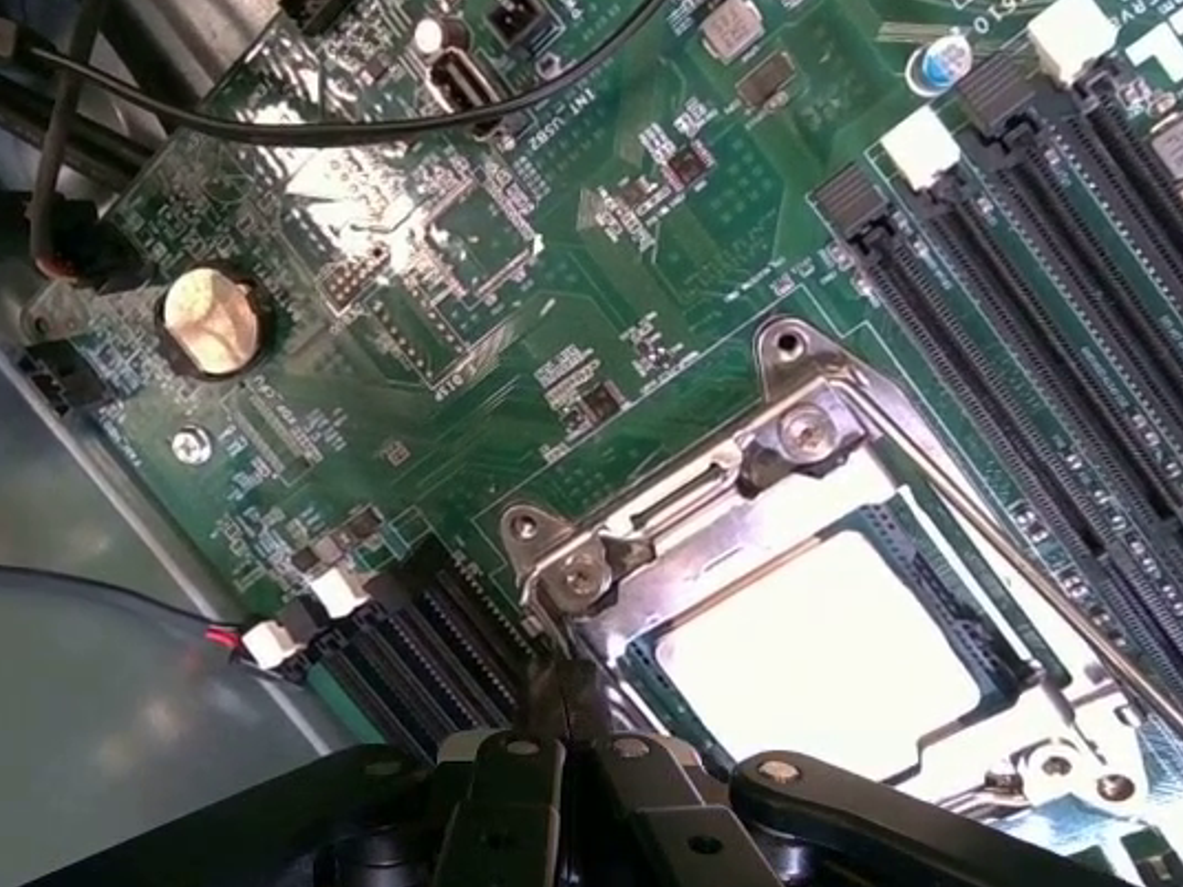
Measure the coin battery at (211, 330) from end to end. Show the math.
Actual size: about 2.1 cm
Endpoints: (211, 268), (211, 378)
Size in the image = 378 - 268 = 110 px
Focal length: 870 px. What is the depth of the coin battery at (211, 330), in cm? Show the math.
Distance = focal length * actual size / size in the image = 870 * 2.1 / 110 = 16.6 cm
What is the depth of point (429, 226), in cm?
15.2
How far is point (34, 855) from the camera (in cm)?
12.9
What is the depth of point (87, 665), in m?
0.153
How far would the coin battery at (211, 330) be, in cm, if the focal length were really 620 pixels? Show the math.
Distance = focal length * actual size / size in the image = 620 * 2.1 / 110 = 11.8 cm
